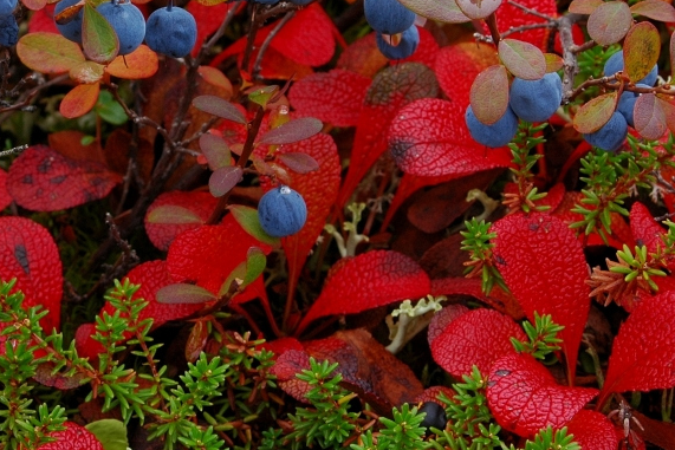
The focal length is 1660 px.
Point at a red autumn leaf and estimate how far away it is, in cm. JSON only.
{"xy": [545, 273], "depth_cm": 27.2}
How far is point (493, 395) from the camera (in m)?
0.258
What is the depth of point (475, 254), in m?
0.279
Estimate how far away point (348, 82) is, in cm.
30.7
